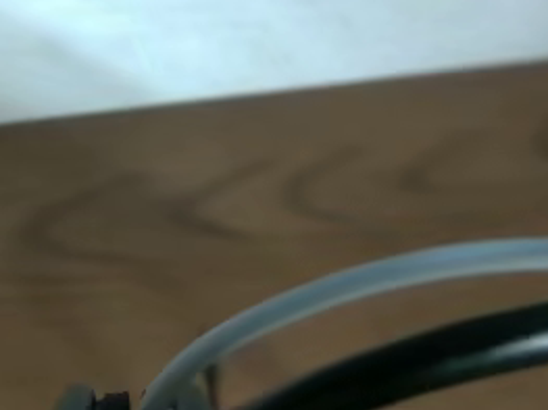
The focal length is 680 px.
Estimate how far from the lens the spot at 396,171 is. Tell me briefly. I'd say 0.594 m.
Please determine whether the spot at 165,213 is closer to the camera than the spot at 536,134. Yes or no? yes
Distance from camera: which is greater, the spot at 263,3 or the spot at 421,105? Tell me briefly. It's the spot at 421,105.
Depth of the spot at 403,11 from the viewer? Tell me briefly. That's 0.563 m.
